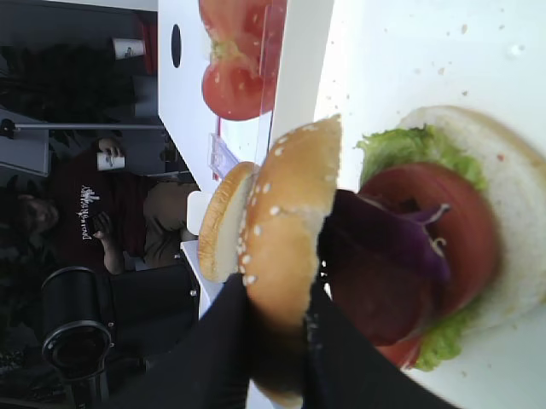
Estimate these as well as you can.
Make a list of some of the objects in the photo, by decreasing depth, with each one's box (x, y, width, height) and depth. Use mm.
white paper cup: [113, 38, 32, 22]; 1519 mm
clear plastic container: [209, 0, 77, 178]; 400 mm
red tomato slice: [202, 60, 74, 60]; 262 mm
red tomato: [200, 0, 86, 120]; 262 mm
green lettuce leaf: [357, 125, 130, 246]; 171 mm
red tomato slice: [377, 337, 44, 32]; 152 mm
purple cabbage piece: [319, 190, 131, 92]; 128 mm
red tomato slice: [327, 250, 108, 96]; 125 mm
red tomato slice: [361, 164, 139, 151]; 125 mm

